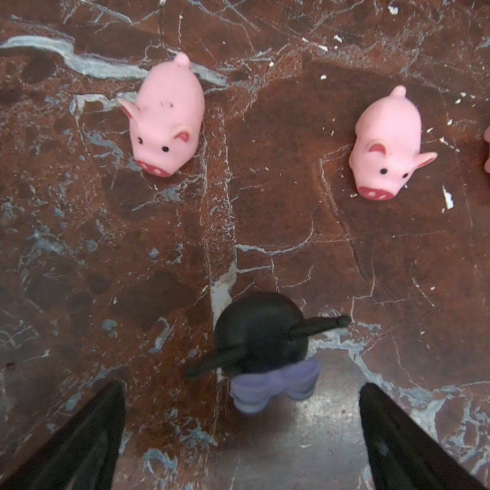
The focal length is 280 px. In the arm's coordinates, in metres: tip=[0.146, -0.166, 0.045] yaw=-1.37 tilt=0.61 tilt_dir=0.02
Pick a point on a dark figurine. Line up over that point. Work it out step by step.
Dark figurine: pixel (263, 330)
Spot straight below the gripper: (242, 402)
Gap right in the picture ~ 0.007 m
Gap up in the picture ~ 0.022 m
Picture right, in the arm's axes = (cos(yaw), sin(yaw)) = (cos(-1.37), sin(-1.37)) = (0.199, -0.980)
Picture up, in the arm's axes = (-sin(yaw), cos(yaw)) = (0.980, 0.199)
Move = gap right * picture right + gap up * picture up = 0.007 * (0.199, -0.980) + 0.022 * (0.980, 0.199) = (0.023, -0.002) m
Goal = tip + move = (0.146, -0.166) + (0.023, -0.002) = (0.169, -0.168) m
Distance to move = sqrt(0.023**2 + (-0.002)**2) = 0.023 m
Lined up to begin with (within 0.02 m)? 0.023 >= 0.02, so no
